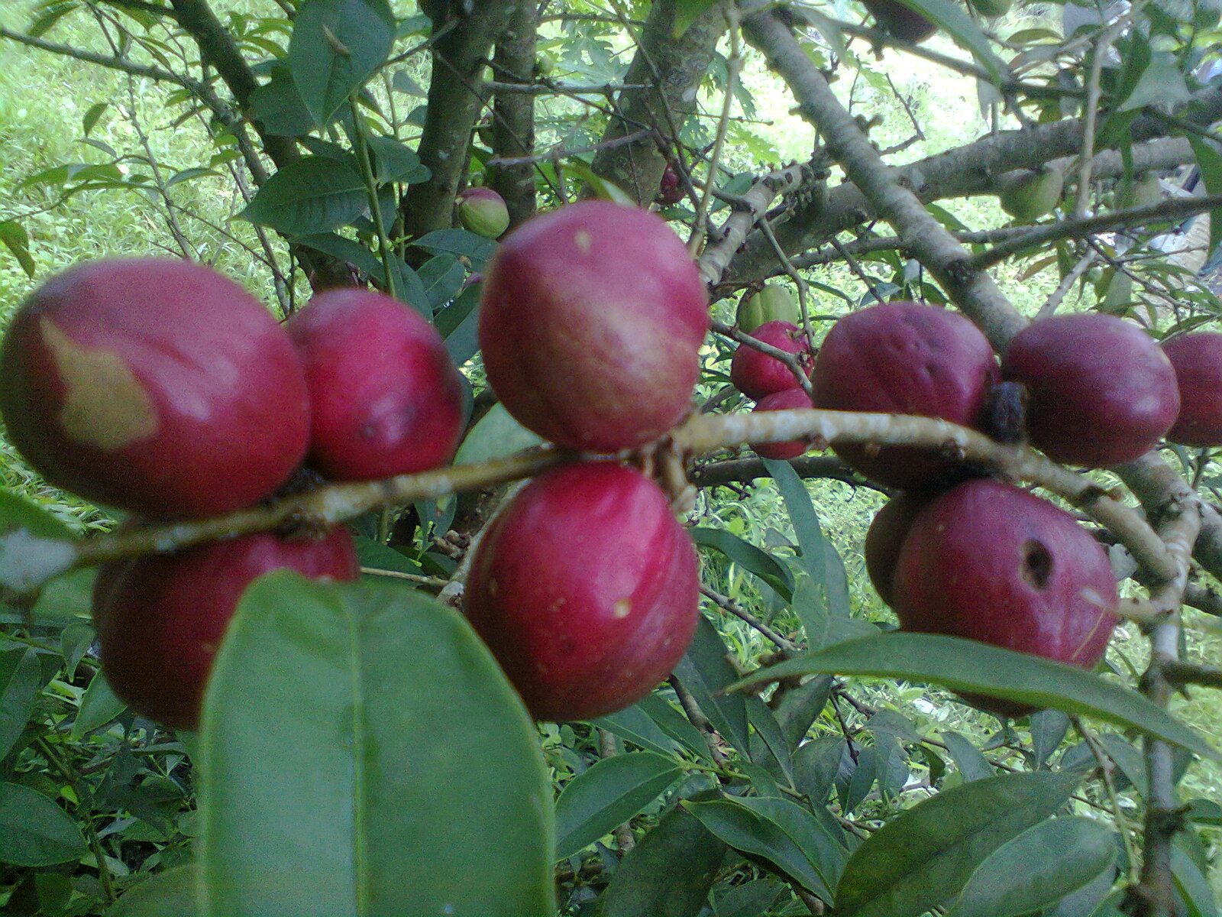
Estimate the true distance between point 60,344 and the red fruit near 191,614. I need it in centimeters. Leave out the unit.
3.5
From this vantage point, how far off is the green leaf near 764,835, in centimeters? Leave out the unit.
19.5
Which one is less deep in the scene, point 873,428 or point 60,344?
point 60,344
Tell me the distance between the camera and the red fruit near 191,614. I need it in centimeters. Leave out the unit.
11.7
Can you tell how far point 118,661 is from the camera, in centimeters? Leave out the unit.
12.1
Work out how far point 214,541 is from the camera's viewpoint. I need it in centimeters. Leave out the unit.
11.9
